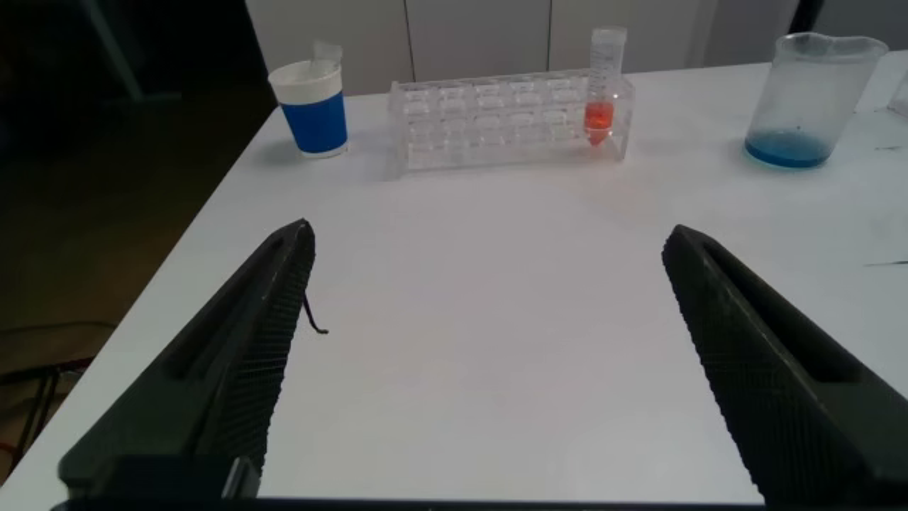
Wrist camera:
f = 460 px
Prompt: How wide does the blue-and-white paper cup located at (309, 97) measure?
(A) 62 mm
(B) 121 mm
(C) 32 mm
Response: A

Prompt: What's the overall length of the blue-and-white paper cup located at (309, 97)?
(A) 108 mm
(B) 170 mm
Response: A

